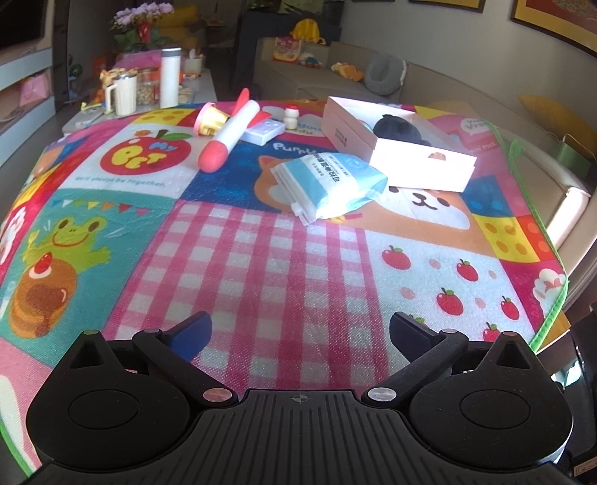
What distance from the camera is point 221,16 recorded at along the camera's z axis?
337.6cm

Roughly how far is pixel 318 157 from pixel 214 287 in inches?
6.69

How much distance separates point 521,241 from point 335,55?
2389 mm

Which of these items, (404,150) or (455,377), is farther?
(404,150)

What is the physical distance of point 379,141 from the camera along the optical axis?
31.4 centimetres

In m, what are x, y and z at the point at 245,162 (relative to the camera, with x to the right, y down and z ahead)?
(-0.069, -0.107, 0.345)

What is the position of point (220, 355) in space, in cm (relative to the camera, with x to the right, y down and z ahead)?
(-4.8, 6.7, 15.7)

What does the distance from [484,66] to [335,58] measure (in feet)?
4.53

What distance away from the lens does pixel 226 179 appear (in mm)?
308

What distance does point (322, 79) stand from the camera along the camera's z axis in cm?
149.6

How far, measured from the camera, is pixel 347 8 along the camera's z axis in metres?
2.03

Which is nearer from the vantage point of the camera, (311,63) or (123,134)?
(123,134)

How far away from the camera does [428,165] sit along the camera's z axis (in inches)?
13.90

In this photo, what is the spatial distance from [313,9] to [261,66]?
108.7cm

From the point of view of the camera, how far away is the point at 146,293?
178mm

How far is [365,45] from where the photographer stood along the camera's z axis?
1.94 m

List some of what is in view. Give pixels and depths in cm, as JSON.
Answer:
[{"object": "toy rocket", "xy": [230, 136], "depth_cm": 32.6}, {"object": "tiny white bottle", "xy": [291, 116], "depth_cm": 45.2}, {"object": "wipes pack", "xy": [330, 183], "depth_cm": 26.0}, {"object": "small white rectangular case", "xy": [263, 131], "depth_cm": 38.9}, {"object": "open white cardboard box", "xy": [410, 157], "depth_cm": 33.8}]

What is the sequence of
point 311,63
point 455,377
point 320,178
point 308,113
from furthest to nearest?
point 311,63 → point 308,113 → point 320,178 → point 455,377
